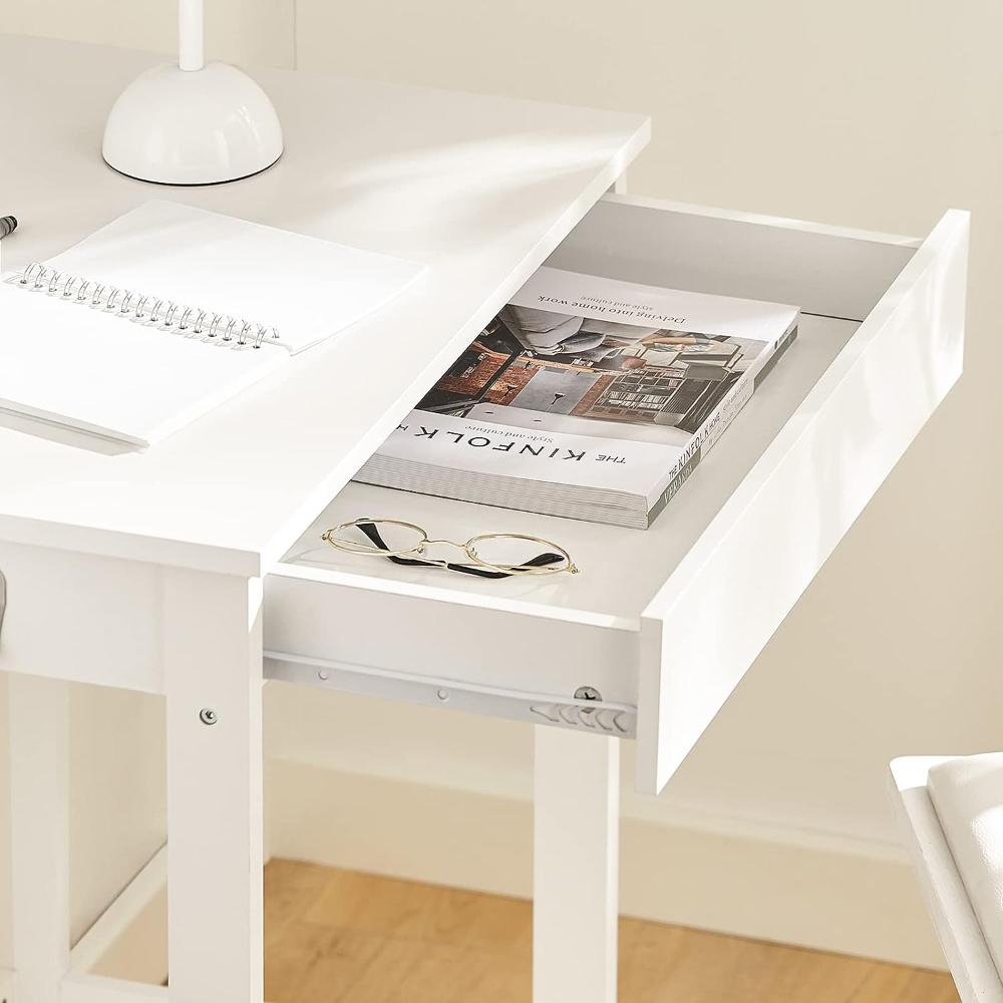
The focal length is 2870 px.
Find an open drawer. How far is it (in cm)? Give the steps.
Location: (701, 542)
Endpoints: (395, 697), (967, 236)
Apparent size = sqrt((967 - 395)^2 + (697 - 236)^2) = 735 px
Actual size: about 37.8 cm
Distance = focal length * actual size / apparent size = 2870 * 37.8 / 735 = 147.6 cm
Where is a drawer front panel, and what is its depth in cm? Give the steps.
Location: (798, 500)
Endpoints: (638, 781), (967, 220)
Apparent size = sqrt((967 - 638)^2 + (781 - 220)^2) = 650 px
Actual size: about 33.5 cm
Distance = focal length * actual size / apparent size = 2870 * 33.5 / 650 = 147.9 cm
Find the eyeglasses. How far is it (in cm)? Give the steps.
Location: (473, 551)
Endpoints: (321, 535), (574, 563)
Apparent size = sqrt((574 - 321)^2 + (563 - 535)^2) = 255 px
Actual size: about 13.2 cm
Distance = focal length * actual size / apparent size = 2870 * 13.2 / 255 = 148.6 cm
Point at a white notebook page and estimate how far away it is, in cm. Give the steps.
Location: (240, 270)
Endpoints: (50, 258), (396, 294)
Apparent size = sqrt((396 - 50)^2 + (294 - 258)^2) = 348 px
Actual size: about 19.1 cm
Distance = focal length * actual size / apparent size = 2870 * 19.1 / 348 = 157.5 cm
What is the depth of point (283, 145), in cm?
178.8
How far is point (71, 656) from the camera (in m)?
1.369
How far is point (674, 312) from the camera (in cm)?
175.8
